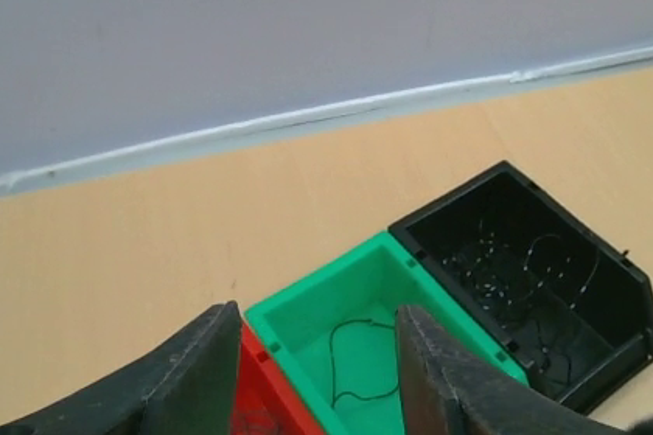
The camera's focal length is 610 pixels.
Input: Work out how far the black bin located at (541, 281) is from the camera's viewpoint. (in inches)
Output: The camera is 20 in from the black bin located at (541, 281).
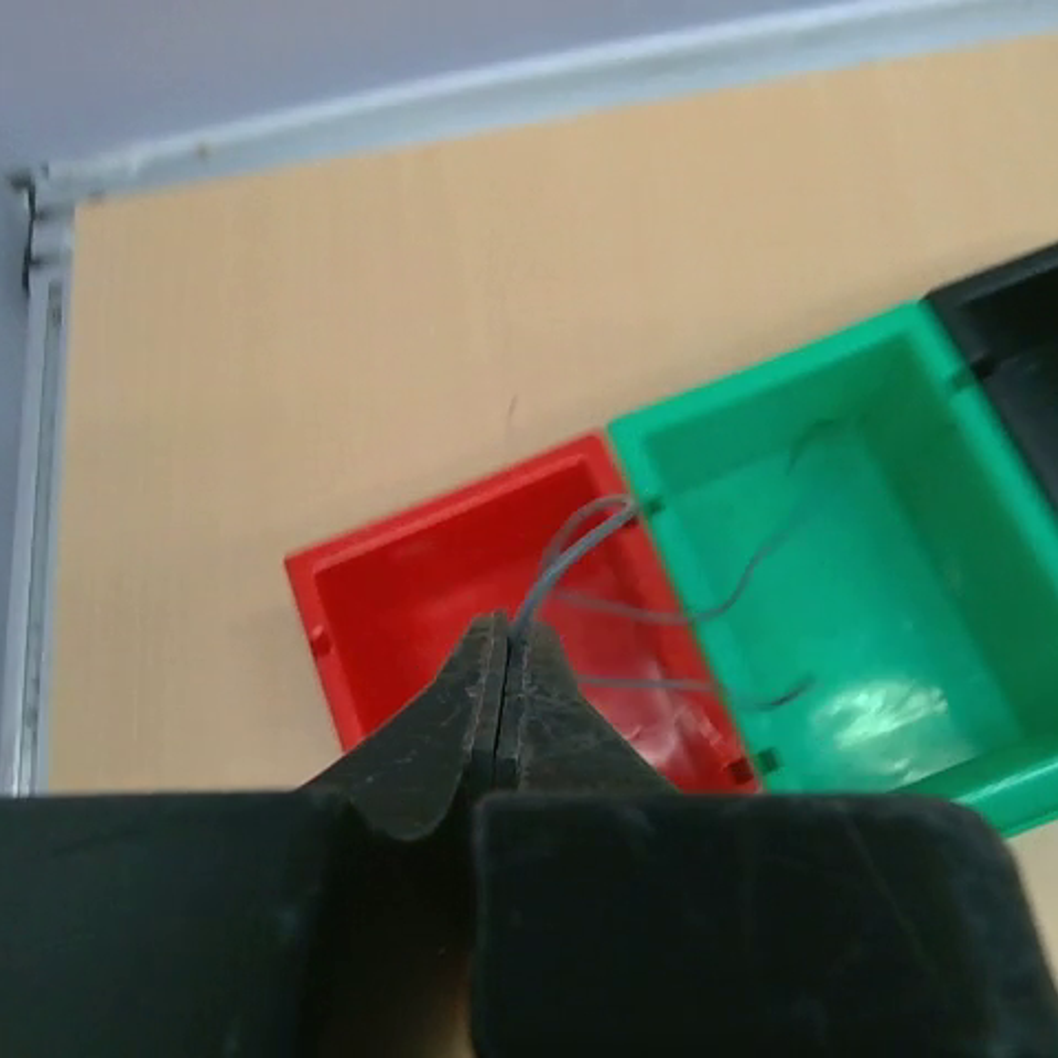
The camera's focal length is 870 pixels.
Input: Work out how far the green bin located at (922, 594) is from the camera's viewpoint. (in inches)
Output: The camera is 14 in from the green bin located at (922, 594).
